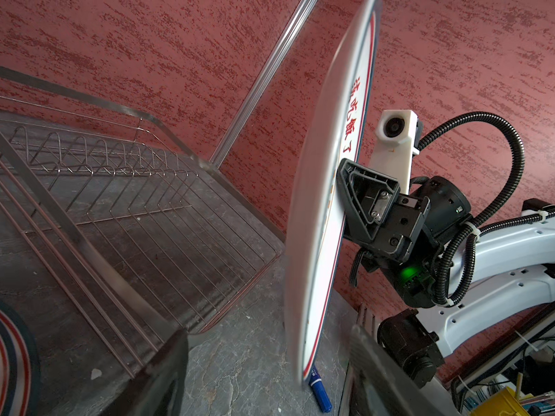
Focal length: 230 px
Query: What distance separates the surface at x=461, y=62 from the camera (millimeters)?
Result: 650 mm
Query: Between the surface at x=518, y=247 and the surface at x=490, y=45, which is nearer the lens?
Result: the surface at x=518, y=247
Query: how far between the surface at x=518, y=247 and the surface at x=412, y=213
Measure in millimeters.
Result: 247 mm
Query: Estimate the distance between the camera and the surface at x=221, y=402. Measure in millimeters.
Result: 261 mm
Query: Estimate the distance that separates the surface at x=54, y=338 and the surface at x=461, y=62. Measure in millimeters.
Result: 960 mm
